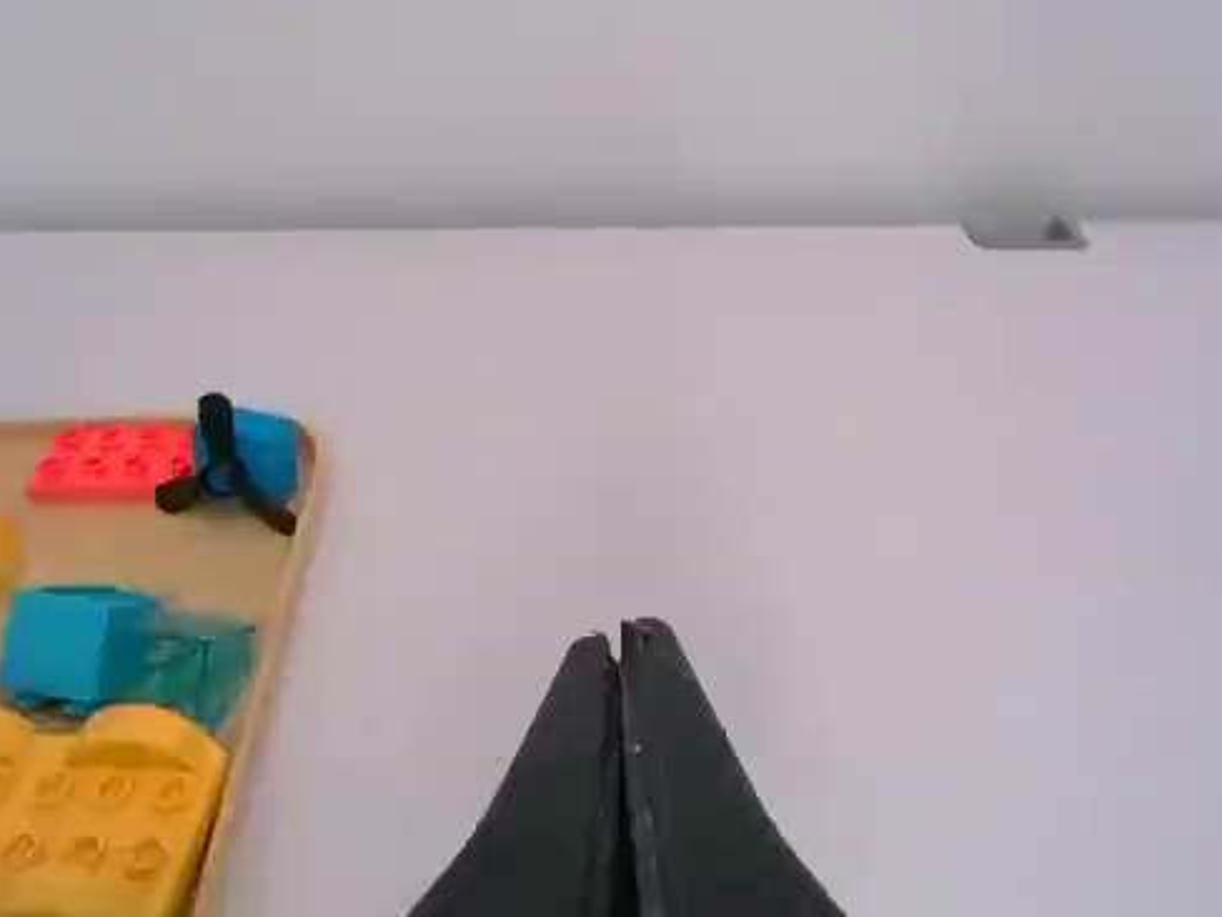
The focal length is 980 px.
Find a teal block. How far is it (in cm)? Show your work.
Position in the image: (71, 642)
Edge pixels: (4, 643), (250, 668)
Size in pixels = sqrt((250 - 4)^2 + (668 - 643)^2) = 247 px
Actual size ≈ 7.2 cm
Depth = focal length * actual size / size in pixels = 980 * 7.2 / 247 = 28.6 cm
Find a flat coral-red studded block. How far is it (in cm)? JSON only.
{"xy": [113, 462], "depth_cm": 37.7}
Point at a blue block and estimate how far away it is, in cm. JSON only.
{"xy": [264, 447], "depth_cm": 35.8}
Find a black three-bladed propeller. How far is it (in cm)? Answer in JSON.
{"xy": [221, 472], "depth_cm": 35.4}
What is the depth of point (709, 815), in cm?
6.0
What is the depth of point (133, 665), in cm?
29.6
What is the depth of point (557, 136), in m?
0.568
